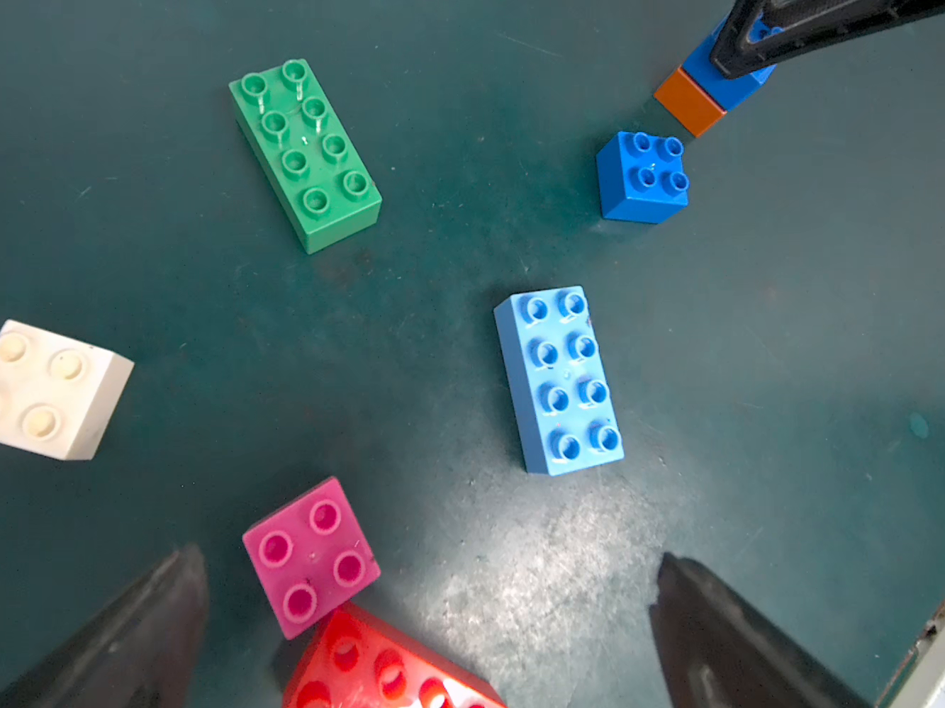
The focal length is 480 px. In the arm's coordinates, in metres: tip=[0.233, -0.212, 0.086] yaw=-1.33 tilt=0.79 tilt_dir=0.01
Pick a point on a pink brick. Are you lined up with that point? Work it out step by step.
Pink brick: pixel (308, 558)
Spot straight below the gripper: (383, 539)
Error right in the image ≈ -0.025 m
Error up in the image ≈ -0.002 m
Image right, in the arm's axes = (cos(yaw), sin(yaw)) = (cos(-1.33), sin(-1.33)) = (0.238, -0.971)
Image up, in the arm's axes = (-sin(yaw), cos(yaw)) = (0.971, 0.238)
Move = error right · image right + error up · image up = -0.025 · (0.238, -0.971) + (-0.002) · (0.971, 0.238) = (-0.008, 0.024) m
Target = tip + move = (0.233, -0.212) + (-0.008, 0.024) = (0.225, -0.188) m
Length of the move = √((-0.008)² + 0.024²) = 0.025 m
Lined up (within 0.02 m)? 0.025 ≥ 0.02, so no
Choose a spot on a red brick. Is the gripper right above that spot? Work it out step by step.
Red brick: pixel (395, 692)
Spot straight below the gripper: (383, 539)
Error right in the image ≈ 0.001 m
Error up in the image ≈ -0.036 m
Image right, in the arm's axes = (cos(yaw), sin(yaw)) = (cos(-1.33), sin(-1.33)) = (0.238, -0.971)
Image up, in the arm's axes = (-sin(yaw), cos(yaw)) = (0.971, 0.238)
Move = error right · image right + error up · image up = 0.001 · (0.238, -0.971) + (-0.036) · (0.971, 0.238) = (-0.035, -0.010) m
Target = tip + move = (0.233, -0.212) + (-0.035, -0.010) = (0.198, -0.222) m
Length of the move = √((-0.035)² + (-0.010)²) = 0.036 m
Lined up (within 0.02 m)? 0.036 ≥ 0.02, so no
